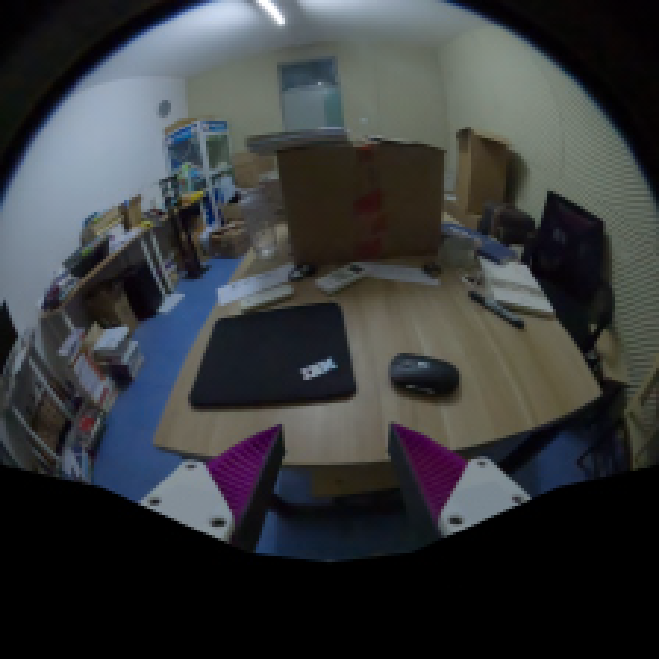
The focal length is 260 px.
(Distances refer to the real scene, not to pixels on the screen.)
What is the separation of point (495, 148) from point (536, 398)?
2.164 meters

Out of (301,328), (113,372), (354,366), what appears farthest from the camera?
(113,372)

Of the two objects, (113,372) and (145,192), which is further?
(145,192)

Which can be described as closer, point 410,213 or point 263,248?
point 410,213

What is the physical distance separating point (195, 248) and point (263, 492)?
286.8 centimetres

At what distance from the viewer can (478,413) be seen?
29.4 centimetres

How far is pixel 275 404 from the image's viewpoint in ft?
1.123

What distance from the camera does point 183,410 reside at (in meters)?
0.338

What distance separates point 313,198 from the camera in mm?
537

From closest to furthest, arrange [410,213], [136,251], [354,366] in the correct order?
[354,366]
[410,213]
[136,251]

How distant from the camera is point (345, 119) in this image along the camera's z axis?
2.665 metres

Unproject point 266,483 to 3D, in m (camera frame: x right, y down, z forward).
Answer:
(-0.030, 0.072, 0.101)

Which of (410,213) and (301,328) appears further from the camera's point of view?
(410,213)

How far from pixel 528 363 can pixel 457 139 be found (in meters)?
2.449

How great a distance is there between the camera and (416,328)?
0.437m

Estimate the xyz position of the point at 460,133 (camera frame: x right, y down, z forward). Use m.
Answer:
(1.181, -1.765, 1.563)

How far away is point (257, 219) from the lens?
0.642m

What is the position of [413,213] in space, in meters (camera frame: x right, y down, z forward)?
(0.210, -0.291, 0.578)

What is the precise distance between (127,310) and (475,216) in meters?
3.076

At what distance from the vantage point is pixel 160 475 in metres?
0.844

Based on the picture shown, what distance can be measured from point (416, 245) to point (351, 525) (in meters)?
0.951

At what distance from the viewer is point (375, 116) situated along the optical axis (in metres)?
2.582

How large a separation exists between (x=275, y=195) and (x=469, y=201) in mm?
1715
